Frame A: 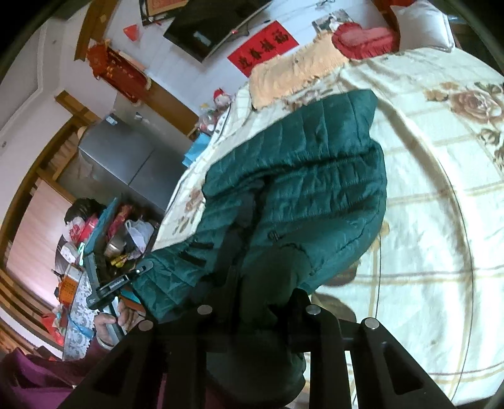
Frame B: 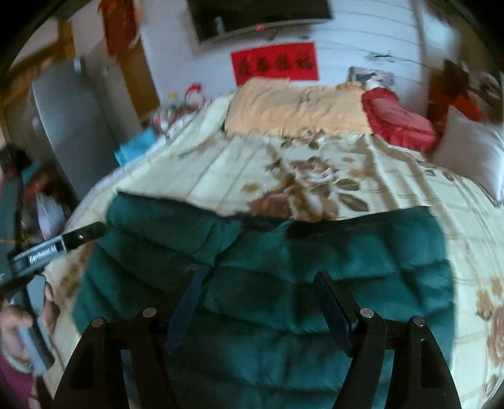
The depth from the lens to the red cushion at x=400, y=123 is 21 in.
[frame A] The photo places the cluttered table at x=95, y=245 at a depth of 49 in.
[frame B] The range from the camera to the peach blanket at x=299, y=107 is 28 in.
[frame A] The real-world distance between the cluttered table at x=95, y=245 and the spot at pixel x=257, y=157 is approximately 65 in.
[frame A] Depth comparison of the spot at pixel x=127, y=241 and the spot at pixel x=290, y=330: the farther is the spot at pixel x=127, y=241.
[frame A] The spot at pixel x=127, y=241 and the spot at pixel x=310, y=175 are 71 in apart.
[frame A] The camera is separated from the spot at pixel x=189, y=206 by 30 in.
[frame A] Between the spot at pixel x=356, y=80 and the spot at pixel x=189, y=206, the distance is 30 in.
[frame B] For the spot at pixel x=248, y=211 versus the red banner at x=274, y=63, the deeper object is the red banner at x=274, y=63.
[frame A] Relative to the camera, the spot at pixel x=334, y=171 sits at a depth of 10 in.
